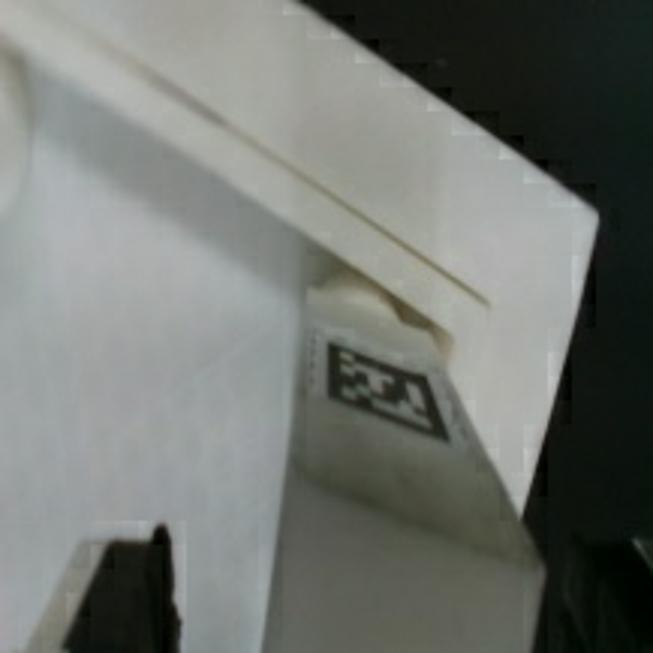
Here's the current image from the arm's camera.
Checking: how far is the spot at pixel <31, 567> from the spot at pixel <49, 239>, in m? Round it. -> Around 0.06 metres, point to point.
